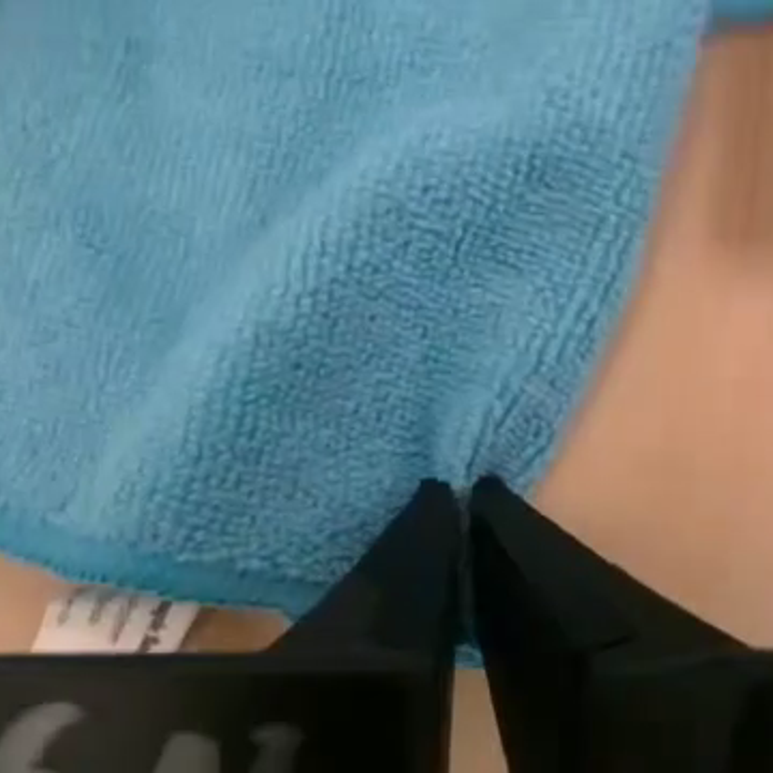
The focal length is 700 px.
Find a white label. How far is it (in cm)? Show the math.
Location: (108, 623)
Opposite edges: (44, 619), (196, 619)
Apparent span = 196 - 44 = 152 px
Physical span: about 2.2 cm
Distance = focal length * physical span / apparent span = 700 * 2.2 / 152 = 10.1 cm
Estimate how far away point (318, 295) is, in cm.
9.9
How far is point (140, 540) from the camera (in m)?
0.10
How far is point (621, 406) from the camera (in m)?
0.10
